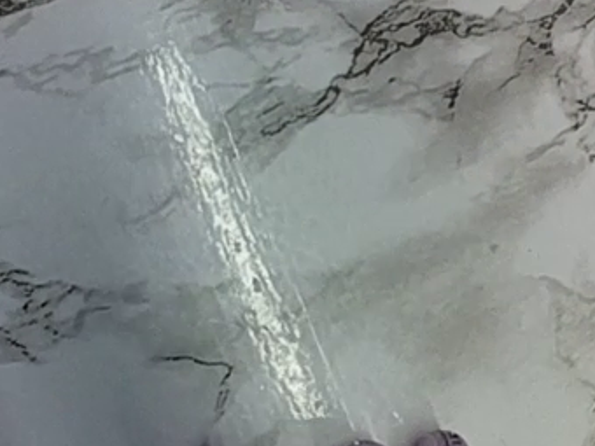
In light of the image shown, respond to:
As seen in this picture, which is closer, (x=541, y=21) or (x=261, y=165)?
(x=261, y=165)

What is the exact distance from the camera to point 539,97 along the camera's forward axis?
145 millimetres

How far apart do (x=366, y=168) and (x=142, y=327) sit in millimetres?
60

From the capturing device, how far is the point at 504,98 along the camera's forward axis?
14.3 centimetres

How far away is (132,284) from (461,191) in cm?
7.8

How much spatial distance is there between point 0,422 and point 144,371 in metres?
0.03

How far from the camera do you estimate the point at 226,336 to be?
0.12 meters

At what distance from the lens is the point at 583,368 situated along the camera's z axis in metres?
0.14

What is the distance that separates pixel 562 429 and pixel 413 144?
81 millimetres

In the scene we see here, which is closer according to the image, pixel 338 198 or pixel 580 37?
pixel 338 198

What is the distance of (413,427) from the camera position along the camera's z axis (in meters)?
0.13

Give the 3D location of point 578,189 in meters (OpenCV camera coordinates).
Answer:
(0.074, -0.009, 0.143)

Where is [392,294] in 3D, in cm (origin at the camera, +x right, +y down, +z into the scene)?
(2.1, 1.6, 13.0)

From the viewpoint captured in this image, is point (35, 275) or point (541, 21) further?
point (541, 21)

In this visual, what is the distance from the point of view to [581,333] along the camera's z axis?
0.452 feet

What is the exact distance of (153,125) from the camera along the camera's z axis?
0.12m

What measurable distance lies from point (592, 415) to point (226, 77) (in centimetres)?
12.4

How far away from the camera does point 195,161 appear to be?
0.13m

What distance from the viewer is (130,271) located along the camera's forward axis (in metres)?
0.12

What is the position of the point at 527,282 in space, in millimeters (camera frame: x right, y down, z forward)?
(56, 15, 137)
